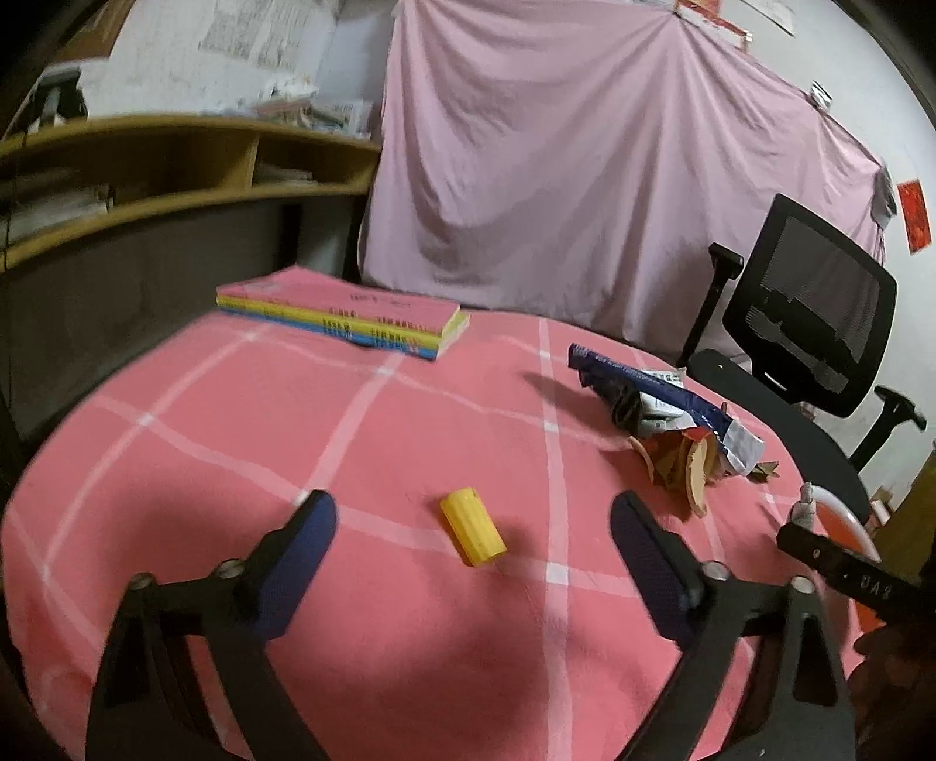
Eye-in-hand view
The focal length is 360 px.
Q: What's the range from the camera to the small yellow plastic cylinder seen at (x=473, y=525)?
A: 13.0cm
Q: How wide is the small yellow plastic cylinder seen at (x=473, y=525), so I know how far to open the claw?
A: 1.5cm
